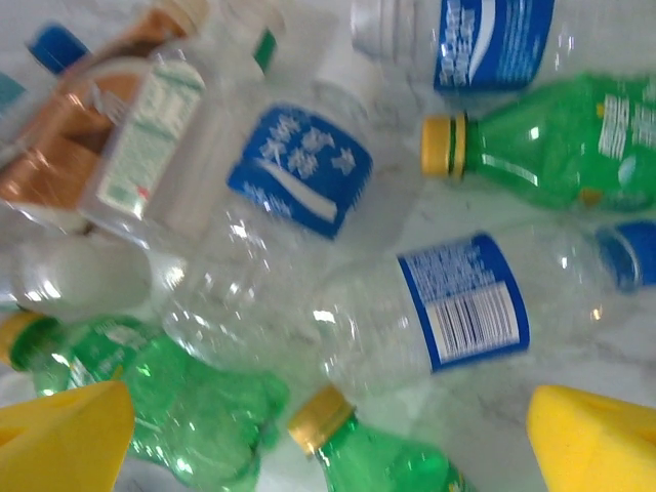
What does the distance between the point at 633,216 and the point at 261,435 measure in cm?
20.5

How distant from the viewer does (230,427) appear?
0.609 feet

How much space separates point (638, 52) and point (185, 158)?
0.800 feet

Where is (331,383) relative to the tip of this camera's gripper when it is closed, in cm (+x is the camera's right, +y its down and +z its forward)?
(0.1, 2.8, 9.8)

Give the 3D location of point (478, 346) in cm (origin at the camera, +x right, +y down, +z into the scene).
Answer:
(6.2, 4.0, 16.6)

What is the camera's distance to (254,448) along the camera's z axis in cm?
18.6

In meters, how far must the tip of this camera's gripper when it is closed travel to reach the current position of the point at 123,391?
0.05

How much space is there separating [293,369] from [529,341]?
0.12m

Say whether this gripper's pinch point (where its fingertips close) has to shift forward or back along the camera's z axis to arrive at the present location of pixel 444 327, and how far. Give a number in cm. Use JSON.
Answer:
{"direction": "forward", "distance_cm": 7.0}

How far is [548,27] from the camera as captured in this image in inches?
6.60

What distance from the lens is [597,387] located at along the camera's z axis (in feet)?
0.65

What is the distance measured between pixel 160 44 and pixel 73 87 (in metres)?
0.06

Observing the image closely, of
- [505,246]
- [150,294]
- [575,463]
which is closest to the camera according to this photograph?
[575,463]

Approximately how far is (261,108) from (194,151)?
0.06 metres

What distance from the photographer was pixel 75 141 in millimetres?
206

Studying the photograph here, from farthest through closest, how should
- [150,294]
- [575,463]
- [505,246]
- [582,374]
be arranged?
[150,294] → [582,374] → [505,246] → [575,463]

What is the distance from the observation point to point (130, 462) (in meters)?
0.24

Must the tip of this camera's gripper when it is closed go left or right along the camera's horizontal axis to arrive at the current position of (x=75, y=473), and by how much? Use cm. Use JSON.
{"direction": "left", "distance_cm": 4.8}

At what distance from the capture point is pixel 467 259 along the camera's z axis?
0.556ft

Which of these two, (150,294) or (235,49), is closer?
(235,49)

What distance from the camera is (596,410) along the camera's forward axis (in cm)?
7.6

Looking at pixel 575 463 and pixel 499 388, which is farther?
pixel 499 388

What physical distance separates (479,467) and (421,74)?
217mm

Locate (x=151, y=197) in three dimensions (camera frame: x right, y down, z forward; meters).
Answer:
(-0.083, -0.025, 0.190)

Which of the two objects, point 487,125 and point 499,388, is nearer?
point 487,125

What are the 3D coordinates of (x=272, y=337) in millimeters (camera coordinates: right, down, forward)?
(-28, 44, 201)

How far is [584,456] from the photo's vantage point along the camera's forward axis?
0.246 ft
